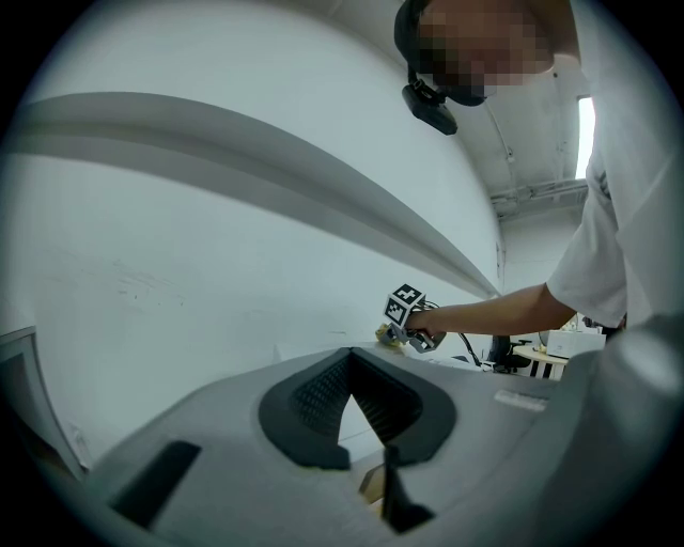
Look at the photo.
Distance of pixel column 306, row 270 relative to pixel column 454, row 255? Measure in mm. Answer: 992 mm
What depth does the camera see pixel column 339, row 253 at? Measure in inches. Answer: 23.0 in
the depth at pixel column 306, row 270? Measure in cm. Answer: 51.3 cm
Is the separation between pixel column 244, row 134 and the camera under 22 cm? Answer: Nope
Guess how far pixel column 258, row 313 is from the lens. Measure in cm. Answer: 42.5 cm
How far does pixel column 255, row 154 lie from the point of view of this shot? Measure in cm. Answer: 40.1 cm
